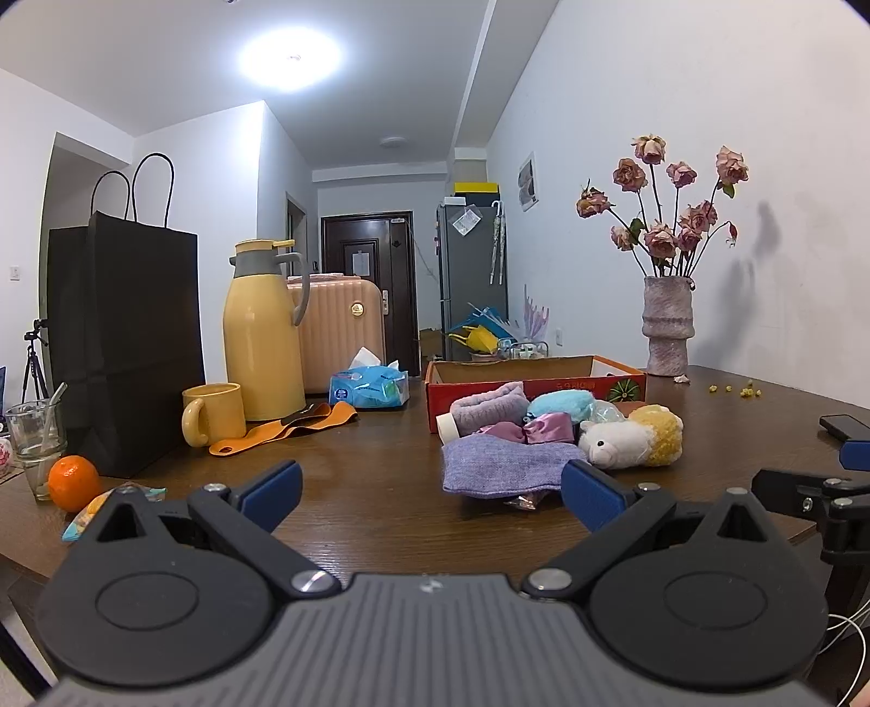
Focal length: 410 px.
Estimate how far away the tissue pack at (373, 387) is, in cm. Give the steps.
Actual size ~ 13.8 cm
Edge pixels: (330, 389), (407, 386)
Size in the image = sqrt((407 - 330)**2 + (389 - 386)**2) = 77 px
Distance = focal length * actual size / size in the image = 410 * 13.8 / 77 = 73.5 cm
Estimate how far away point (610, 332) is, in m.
1.612
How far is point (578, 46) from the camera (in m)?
1.398
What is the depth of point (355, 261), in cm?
500.1
